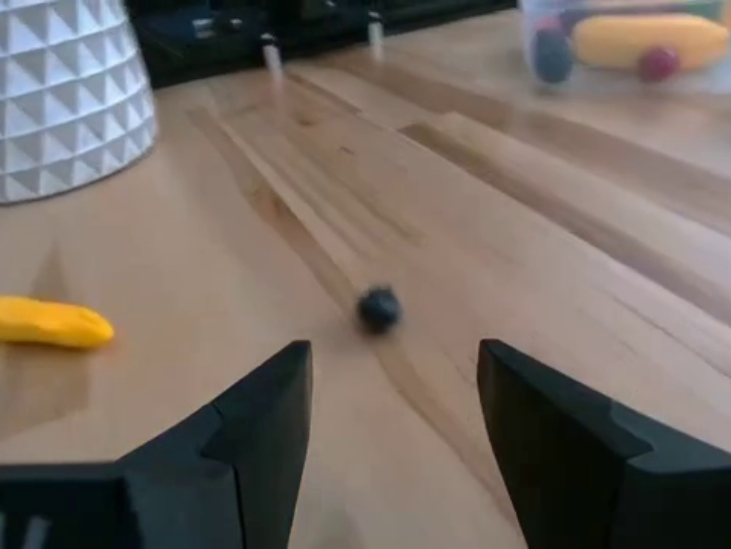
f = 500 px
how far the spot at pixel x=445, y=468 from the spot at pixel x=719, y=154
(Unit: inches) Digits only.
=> 8.5
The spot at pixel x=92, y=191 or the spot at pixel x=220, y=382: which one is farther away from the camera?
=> spot at pixel x=92, y=191
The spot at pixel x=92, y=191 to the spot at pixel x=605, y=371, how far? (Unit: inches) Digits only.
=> 10.5
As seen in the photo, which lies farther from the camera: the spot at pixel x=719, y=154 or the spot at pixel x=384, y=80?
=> spot at pixel x=384, y=80
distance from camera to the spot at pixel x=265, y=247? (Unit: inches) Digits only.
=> 8.1
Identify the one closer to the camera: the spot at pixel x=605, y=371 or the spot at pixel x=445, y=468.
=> spot at pixel x=445, y=468
